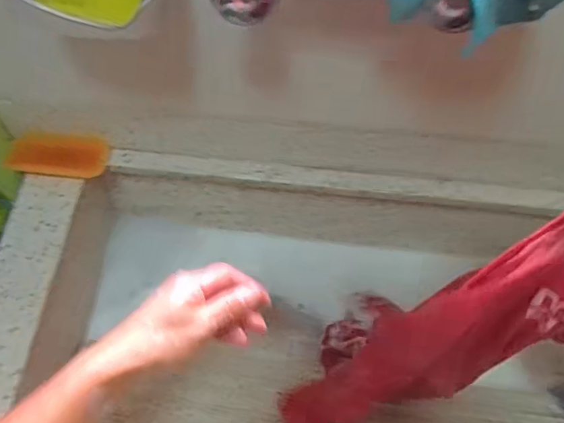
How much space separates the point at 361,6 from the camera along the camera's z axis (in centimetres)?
51.7

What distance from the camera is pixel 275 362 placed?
2.323 ft

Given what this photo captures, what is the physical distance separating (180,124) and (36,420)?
1.363 feet

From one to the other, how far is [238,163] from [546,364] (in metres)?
0.464

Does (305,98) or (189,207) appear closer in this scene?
(305,98)

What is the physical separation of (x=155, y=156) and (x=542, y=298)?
0.460m

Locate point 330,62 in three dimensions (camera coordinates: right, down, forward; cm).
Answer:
(4.3, -14.4, 56.5)

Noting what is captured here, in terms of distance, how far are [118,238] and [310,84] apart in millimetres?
382

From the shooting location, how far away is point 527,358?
28.33 inches

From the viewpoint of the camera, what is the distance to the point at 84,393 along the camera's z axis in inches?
12.09

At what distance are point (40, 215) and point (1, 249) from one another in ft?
0.206

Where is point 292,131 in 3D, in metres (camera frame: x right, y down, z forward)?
(0.007, -0.089, 0.637)

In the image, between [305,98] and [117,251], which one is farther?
[117,251]

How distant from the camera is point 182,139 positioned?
25.60 inches

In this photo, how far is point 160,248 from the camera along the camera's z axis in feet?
2.681

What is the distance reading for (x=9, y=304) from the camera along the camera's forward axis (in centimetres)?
56.6

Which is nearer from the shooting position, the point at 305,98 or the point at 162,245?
the point at 305,98

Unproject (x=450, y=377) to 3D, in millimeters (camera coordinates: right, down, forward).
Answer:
(159, 162, 525)

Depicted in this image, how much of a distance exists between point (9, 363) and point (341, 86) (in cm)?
46.3

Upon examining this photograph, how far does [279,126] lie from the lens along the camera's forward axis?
0.632m

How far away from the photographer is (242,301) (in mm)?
385
